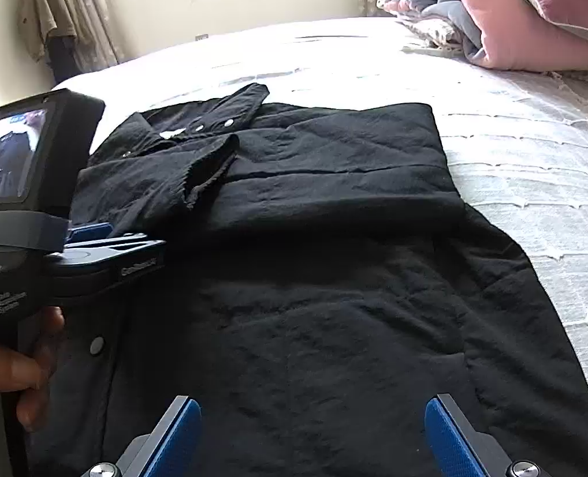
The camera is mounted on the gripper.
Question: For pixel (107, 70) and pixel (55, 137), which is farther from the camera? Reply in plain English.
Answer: Comparing how far pixel (107, 70) and pixel (55, 137) are from the camera, the farther is pixel (107, 70).

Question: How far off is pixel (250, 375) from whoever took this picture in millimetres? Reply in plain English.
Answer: The camera is separated from pixel (250, 375) by 193 millimeters.

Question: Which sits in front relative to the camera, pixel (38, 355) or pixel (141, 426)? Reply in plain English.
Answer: In this photo, of pixel (38, 355) and pixel (141, 426), the one closer to the camera is pixel (38, 355).

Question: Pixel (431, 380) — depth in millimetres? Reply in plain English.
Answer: By my estimate, pixel (431, 380) is 171 millimeters from the camera.

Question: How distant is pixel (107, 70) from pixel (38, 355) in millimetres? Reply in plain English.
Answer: A string stretched from pixel (38, 355) to pixel (107, 70) would measure 1466 millimeters.

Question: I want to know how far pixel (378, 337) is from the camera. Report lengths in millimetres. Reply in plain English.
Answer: Seen from the camera, pixel (378, 337) lies at a depth of 196 millimeters.

